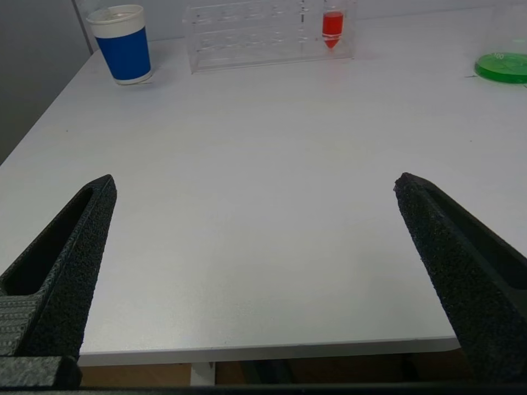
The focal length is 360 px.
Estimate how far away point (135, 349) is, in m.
0.219
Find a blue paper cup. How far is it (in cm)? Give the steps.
Position in the image: (116, 22)
Edges: (100, 48), (147, 42)
Span in pixels = sqrt((147 - 100)^2 + (48 - 42)^2) = 47 px
Real span ≈ 6.3 cm
Depth = focal length * real span / span in pixels = 360 * 6.3 / 47 = 48.3 cm
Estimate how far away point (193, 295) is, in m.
0.242
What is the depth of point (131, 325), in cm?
23.2
